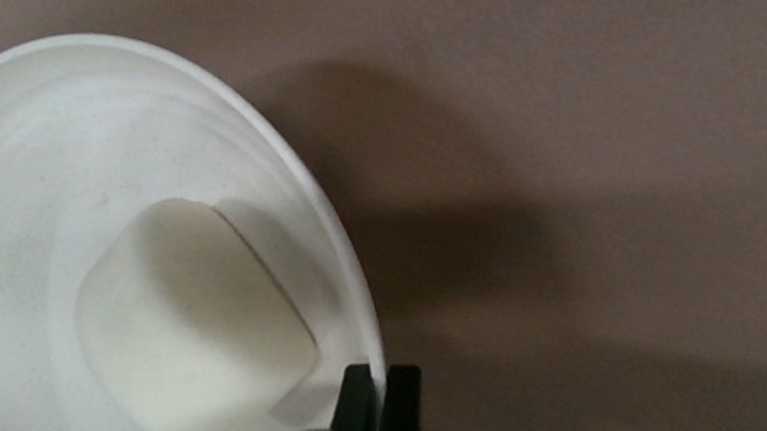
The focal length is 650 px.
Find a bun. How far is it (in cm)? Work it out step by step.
Pixel: (185, 322)
Edges: (114, 243), (260, 414)
Size in the image = sqrt((260 - 114)**2 + (414 - 243)**2) = 225 px
Real size ~ 7.0 cm
Depth = focal length * real size / size in the image = 650 * 7.0 / 225 = 20.2 cm
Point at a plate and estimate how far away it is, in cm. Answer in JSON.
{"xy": [17, 197], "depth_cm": 20.7}
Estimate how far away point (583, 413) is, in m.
0.194
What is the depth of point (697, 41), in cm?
17.1
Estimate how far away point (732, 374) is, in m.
0.174
